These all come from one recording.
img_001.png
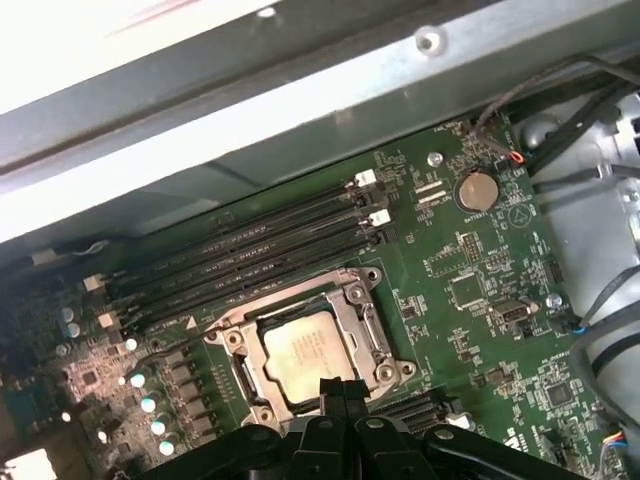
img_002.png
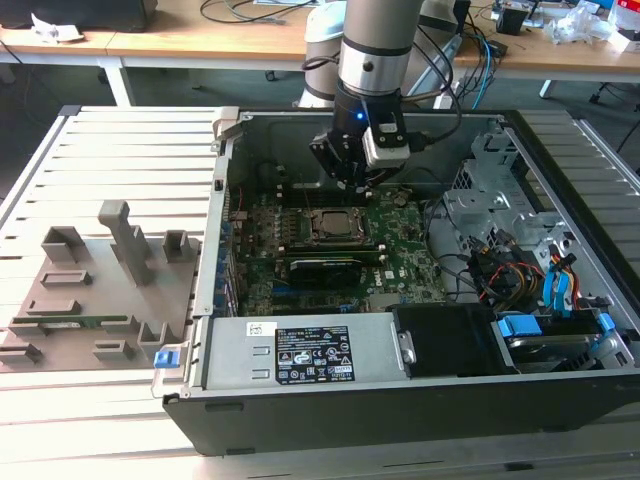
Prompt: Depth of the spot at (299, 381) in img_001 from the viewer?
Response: 0.215m

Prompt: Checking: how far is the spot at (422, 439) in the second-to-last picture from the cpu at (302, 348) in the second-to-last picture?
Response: 0.111m

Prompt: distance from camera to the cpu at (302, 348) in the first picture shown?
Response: 0.213m

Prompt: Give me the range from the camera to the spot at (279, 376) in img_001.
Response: 0.216m

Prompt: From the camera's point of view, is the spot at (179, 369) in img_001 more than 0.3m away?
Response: no

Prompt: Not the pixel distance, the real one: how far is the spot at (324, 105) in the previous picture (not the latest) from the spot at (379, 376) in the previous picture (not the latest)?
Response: 0.181m

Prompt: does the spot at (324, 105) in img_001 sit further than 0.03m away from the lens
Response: yes

